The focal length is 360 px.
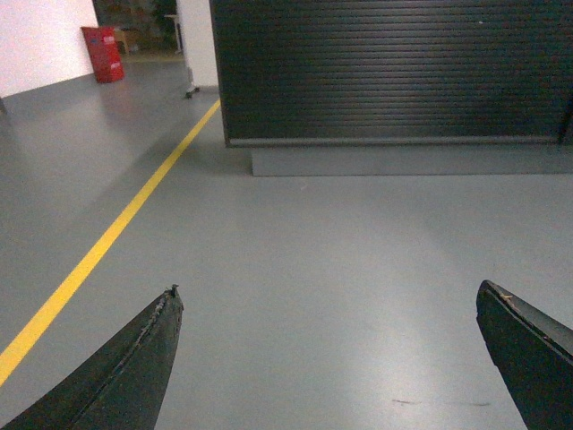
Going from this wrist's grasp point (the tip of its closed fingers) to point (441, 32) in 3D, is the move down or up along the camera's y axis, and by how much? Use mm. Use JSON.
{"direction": "up", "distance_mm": 711}

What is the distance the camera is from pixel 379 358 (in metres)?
0.751

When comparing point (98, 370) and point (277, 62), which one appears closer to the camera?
point (98, 370)

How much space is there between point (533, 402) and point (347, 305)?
2.640ft

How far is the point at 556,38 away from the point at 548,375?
1.657 metres

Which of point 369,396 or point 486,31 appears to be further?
point 486,31

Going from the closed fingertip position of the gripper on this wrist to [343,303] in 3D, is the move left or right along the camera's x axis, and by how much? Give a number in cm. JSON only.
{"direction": "right", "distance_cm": 10.9}

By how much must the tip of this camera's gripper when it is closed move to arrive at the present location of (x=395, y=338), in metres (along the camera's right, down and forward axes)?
(0.211, 0.229, 0.684)

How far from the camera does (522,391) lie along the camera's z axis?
8.1 cm

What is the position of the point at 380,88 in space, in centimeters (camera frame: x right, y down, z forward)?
(32.7, -51.0, 135.8)

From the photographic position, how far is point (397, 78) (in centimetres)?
132.7

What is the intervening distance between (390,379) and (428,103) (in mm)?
1063

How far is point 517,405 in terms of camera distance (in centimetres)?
8.6

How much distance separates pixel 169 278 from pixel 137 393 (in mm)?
990

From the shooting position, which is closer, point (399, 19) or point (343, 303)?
point (343, 303)

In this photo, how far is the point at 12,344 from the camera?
835 mm

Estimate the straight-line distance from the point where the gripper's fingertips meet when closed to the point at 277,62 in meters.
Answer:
1.452

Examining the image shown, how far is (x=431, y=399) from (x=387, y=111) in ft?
3.482

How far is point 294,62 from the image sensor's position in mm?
1364

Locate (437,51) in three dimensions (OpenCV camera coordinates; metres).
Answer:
(0.516, -0.620, 1.293)

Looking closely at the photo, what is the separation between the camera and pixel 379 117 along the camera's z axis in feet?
4.625

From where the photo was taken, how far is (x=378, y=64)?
1.317 meters

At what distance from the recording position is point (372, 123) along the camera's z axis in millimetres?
1416

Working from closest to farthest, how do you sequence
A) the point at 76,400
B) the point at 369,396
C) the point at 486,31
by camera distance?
the point at 76,400
the point at 369,396
the point at 486,31

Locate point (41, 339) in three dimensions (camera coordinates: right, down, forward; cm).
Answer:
(-59.2, 27.3, 84.0)

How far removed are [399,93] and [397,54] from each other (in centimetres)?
13.8

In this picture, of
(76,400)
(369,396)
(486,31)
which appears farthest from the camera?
(486,31)
